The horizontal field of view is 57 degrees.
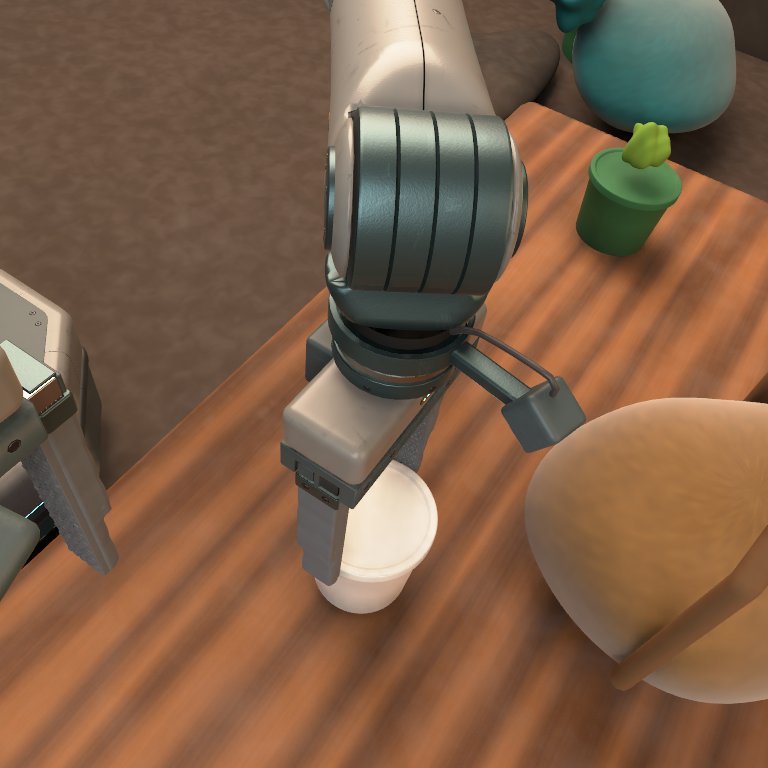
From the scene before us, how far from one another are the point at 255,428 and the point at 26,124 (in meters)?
1.432

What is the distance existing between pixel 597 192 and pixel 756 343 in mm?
239

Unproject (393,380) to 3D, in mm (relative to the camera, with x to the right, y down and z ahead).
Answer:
(4, -2, 331)

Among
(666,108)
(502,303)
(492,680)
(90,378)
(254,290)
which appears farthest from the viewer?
(666,108)

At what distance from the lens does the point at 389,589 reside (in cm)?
50.8

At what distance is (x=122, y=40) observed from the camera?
195.7 centimetres

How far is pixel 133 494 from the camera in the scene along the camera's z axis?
1.921 feet

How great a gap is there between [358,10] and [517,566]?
427 millimetres

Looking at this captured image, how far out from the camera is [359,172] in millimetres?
252

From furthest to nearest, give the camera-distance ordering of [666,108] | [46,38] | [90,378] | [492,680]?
[46,38] > [666,108] > [90,378] > [492,680]

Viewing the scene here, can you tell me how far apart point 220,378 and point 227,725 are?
0.858 metres

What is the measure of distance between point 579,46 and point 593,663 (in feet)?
5.175

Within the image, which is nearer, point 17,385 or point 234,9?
point 17,385

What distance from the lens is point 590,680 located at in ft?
1.750

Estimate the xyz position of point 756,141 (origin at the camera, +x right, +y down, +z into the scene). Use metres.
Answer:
(1.045, -0.680, 1.995)

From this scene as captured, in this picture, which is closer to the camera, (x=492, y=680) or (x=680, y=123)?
(x=492, y=680)

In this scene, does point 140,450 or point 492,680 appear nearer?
point 492,680

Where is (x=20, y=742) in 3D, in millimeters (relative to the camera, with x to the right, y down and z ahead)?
(-239, 236, 468)

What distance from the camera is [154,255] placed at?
1462 mm

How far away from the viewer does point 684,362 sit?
2.447 feet

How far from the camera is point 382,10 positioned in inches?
12.77

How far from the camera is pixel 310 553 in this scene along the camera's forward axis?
1.454ft

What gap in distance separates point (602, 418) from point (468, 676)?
214 mm
